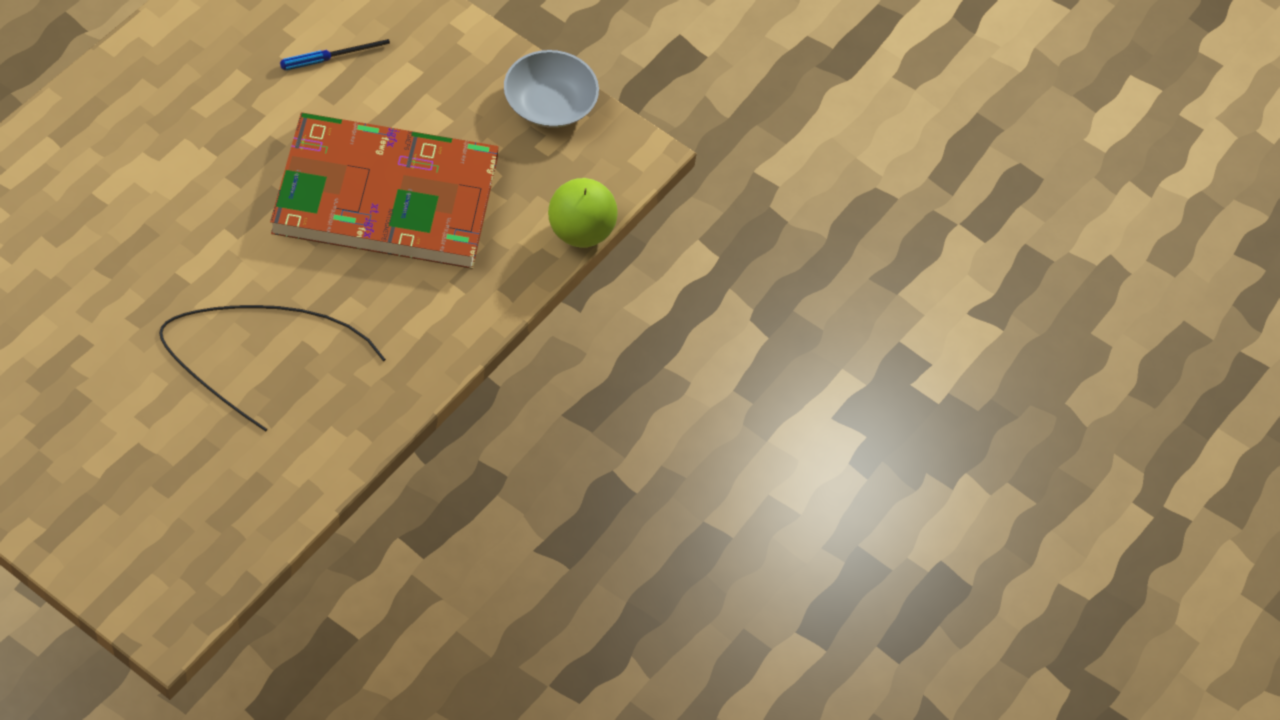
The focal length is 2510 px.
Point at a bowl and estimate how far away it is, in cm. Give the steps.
Location: (551, 88)
Opposite edges: (504, 89), (598, 89)
Size in the image = 598 - 504 = 94 px
Physical size: about 11.2 cm
Distance = focal length * physical size / size in the image = 2510 * 11.2 / 94 = 299.1 cm
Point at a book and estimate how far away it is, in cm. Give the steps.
Location: (385, 190)
Opposite edges: (284, 172), (486, 207)
Size in the image = sqrt((486 - 284)^2 + (207 - 172)^2) = 205 px
Physical size: about 23.5 cm
Distance = focal length * physical size / size in the image = 2510 * 23.5 / 205 = 287.7 cm
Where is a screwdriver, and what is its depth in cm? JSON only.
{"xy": [324, 55], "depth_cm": 298.1}
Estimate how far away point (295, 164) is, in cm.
287.9
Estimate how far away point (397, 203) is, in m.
2.863
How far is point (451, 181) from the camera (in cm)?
288.5
